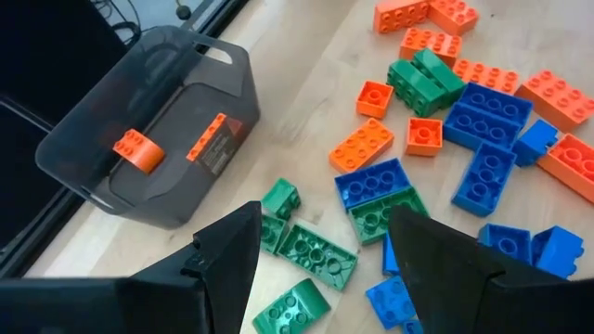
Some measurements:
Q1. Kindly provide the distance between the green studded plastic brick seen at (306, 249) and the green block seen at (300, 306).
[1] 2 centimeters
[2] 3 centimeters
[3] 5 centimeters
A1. [3]

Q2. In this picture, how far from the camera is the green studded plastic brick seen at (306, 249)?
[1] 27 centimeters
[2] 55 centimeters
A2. [1]

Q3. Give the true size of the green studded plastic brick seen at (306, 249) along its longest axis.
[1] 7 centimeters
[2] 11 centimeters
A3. [1]

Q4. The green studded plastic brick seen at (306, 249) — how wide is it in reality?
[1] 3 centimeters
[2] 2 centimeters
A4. [1]

